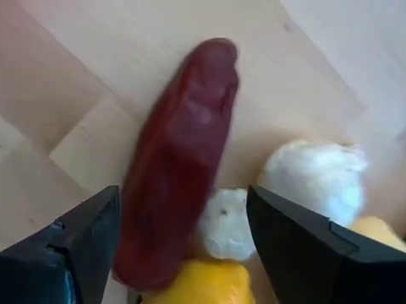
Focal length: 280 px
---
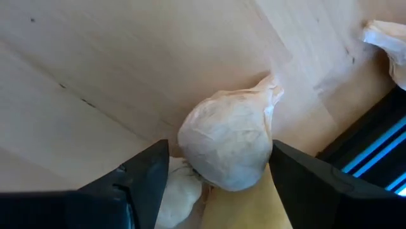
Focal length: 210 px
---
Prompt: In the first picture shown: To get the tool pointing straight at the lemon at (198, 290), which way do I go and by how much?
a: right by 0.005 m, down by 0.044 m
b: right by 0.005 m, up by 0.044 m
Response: a: right by 0.005 m, down by 0.044 m

